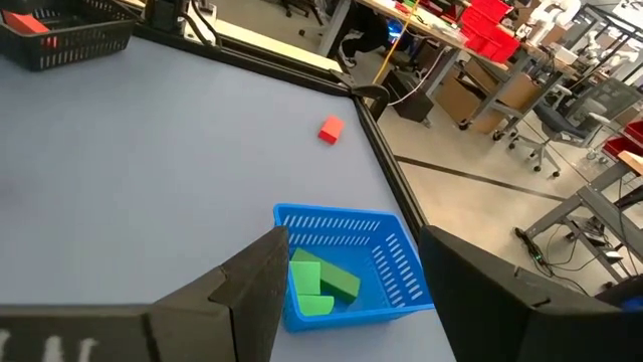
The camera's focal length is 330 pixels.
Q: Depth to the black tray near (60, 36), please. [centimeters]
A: It's 35cm away.
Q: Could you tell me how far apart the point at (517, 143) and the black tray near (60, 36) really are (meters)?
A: About 4.45m apart.
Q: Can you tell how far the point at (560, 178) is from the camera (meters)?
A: Somewhere near 3.78m.
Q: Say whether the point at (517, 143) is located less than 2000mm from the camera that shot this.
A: no
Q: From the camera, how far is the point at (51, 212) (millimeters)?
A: Estimated at 262mm.
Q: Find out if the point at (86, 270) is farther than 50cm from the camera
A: no
